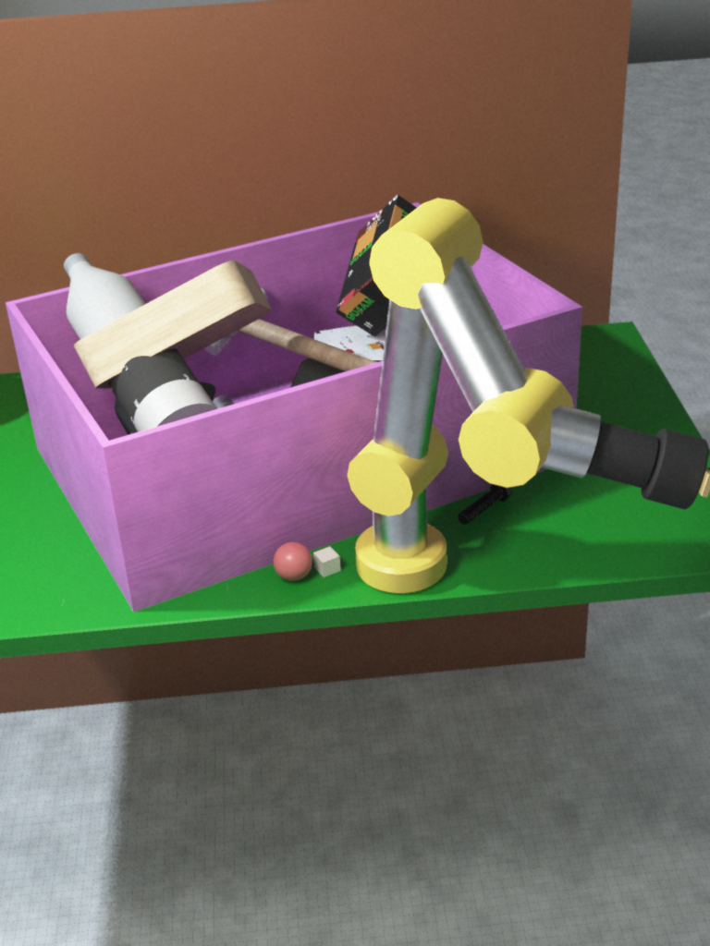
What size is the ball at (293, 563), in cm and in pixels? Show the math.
Real span ~ 4.3 cm
Endpoints: (293, 542), (293, 580)
Apparent span = 580 - 542 = 38 px
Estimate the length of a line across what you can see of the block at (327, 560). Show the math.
Real span ~ 3.3 cm
Endpoints: (314, 566), (340, 556)
Apparent span = sqrt((340 - 314)**2 + (566 - 556)**2) = 28 px
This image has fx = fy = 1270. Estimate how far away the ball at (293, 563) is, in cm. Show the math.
Depth = focal length * real span / apparent span = 1270 * 4.3 / 38 = 143.7 cm
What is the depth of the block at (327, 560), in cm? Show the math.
Depth = focal length * real span / apparent span = 1270 * 3.3 / 28 = 149.7 cm
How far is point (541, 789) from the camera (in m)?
2.279
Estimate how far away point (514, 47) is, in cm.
187.6
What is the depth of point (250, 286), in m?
1.444
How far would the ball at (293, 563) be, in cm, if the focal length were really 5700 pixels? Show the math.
Depth = focal length * real span / apparent span = 5700 * 4.3 / 38 = 645.0 cm
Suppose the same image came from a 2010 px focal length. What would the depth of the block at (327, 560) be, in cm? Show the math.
Depth = focal length * real span / apparent span = 2010 * 3.3 / 28 = 236.9 cm
